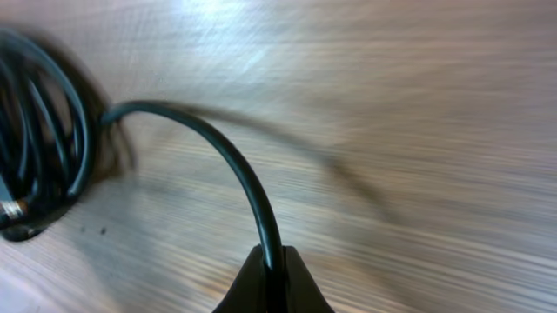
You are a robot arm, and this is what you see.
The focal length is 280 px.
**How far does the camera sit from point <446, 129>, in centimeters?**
8.9 centimeters

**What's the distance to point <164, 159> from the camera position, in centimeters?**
14.8 centimeters

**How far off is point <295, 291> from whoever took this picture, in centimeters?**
6.3 centimeters

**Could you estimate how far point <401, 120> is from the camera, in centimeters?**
9.3 centimeters

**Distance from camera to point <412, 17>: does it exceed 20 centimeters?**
no

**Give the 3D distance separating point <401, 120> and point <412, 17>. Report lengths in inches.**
1.2 inches

